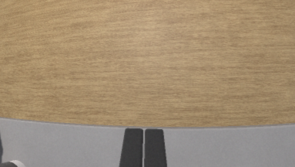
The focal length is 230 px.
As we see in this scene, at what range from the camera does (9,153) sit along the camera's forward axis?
0.31 metres

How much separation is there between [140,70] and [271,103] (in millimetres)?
640

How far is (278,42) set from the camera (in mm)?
986

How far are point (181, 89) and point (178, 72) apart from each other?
0.261 feet

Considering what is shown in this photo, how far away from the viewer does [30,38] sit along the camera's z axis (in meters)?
1.28

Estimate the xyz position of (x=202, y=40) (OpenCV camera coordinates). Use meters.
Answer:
(0.258, -0.201, 1.066)

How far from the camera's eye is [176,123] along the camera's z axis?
1.05 m

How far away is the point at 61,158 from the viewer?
292mm

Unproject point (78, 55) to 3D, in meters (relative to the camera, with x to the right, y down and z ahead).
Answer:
(-0.363, -0.144, 1.193)

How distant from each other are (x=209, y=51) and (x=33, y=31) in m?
1.02

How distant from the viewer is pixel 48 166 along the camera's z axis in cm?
29.5

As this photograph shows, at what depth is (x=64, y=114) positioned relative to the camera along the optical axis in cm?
117.6

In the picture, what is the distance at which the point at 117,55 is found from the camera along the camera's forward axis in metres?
1.15

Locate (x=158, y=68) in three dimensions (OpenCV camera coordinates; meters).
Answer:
(0.051, -0.067, 1.096)

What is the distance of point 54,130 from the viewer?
29.8 centimetres
